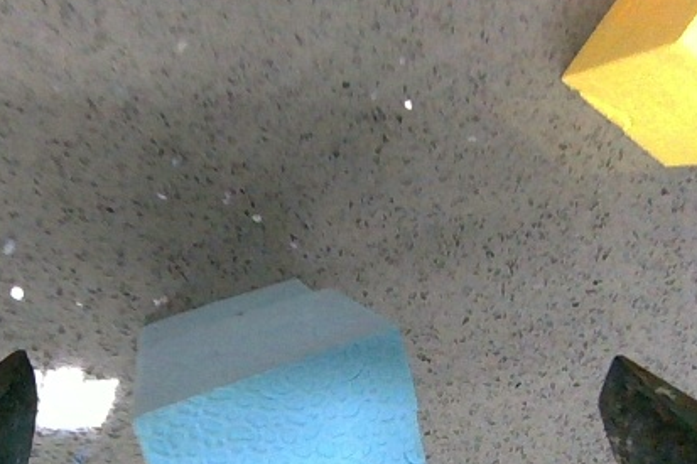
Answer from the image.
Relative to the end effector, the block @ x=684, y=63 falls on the right.
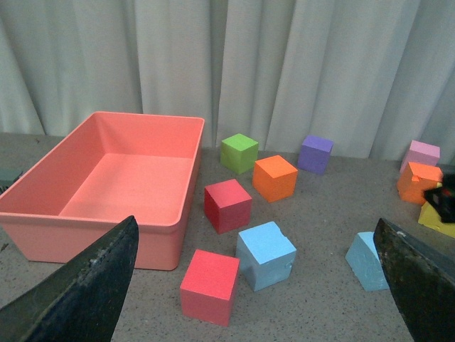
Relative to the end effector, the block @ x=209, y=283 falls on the left.
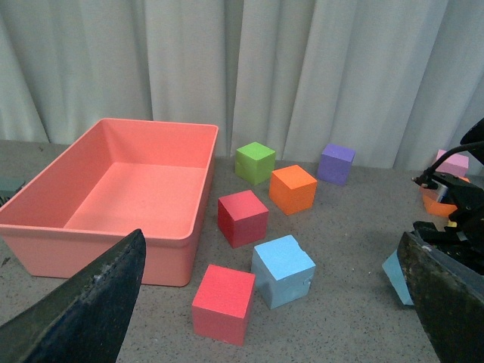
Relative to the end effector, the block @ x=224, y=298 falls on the left.
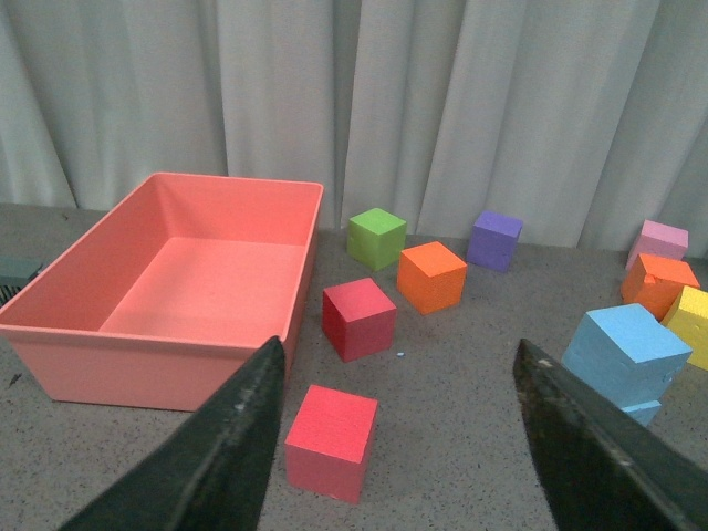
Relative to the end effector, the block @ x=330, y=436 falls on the left.
